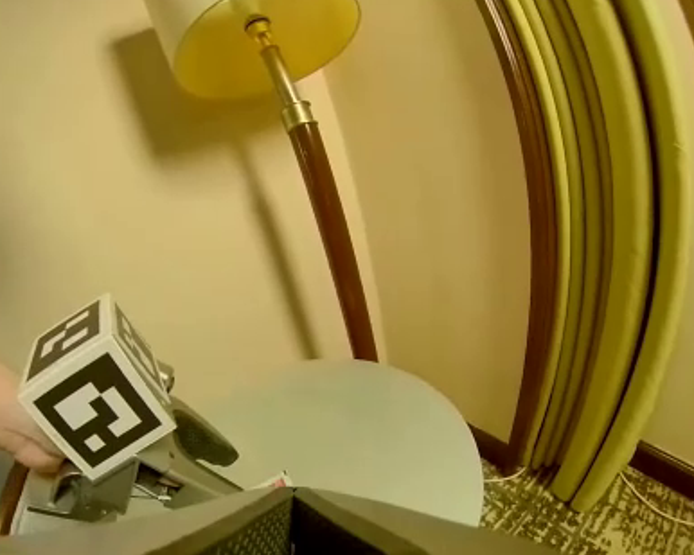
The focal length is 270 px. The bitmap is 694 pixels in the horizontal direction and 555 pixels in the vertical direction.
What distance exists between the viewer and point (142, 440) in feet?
0.356

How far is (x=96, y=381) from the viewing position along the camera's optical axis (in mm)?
94

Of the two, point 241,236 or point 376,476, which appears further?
point 241,236

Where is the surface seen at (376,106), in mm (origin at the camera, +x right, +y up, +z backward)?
(101, 513, -803)

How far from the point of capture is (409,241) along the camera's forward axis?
889mm

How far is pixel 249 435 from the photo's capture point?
1.039 ft

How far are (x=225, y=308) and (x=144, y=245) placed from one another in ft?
0.954

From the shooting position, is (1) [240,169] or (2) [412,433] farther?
(1) [240,169]

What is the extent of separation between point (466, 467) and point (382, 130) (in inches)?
33.97

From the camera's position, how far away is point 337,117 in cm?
94.3

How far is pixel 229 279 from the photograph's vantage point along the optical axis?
29.61 inches

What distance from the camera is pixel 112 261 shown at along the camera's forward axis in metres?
0.559

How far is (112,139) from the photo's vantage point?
54.9 cm

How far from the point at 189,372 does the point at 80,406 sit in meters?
0.709

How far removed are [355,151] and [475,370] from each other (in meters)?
0.808

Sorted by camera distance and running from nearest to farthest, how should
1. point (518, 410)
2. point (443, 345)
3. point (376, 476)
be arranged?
point (376, 476), point (518, 410), point (443, 345)

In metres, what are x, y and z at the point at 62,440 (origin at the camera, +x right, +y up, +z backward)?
(-0.153, -0.080, -0.078)

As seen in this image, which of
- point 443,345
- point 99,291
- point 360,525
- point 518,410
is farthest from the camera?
point 443,345

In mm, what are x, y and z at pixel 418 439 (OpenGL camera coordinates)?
(95, -192, -296)

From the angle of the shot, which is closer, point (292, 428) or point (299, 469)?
point (299, 469)

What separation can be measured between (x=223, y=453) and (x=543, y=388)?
79.4 cm

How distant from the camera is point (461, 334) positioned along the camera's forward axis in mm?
812

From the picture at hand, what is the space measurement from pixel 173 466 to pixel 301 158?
59.0 centimetres
